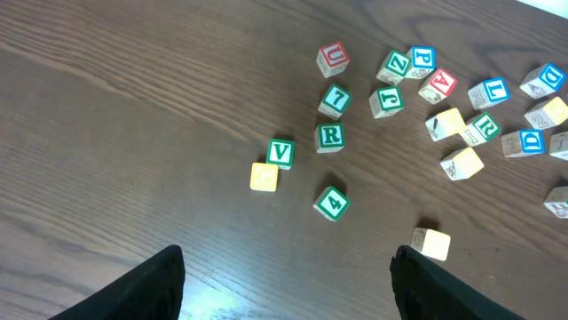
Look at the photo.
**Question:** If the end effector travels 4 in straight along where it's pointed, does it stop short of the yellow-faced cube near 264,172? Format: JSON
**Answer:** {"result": true}

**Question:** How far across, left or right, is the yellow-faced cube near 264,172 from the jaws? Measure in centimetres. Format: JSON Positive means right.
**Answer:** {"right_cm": -2.4}

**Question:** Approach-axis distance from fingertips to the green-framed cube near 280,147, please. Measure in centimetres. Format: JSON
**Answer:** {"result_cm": 24.5}

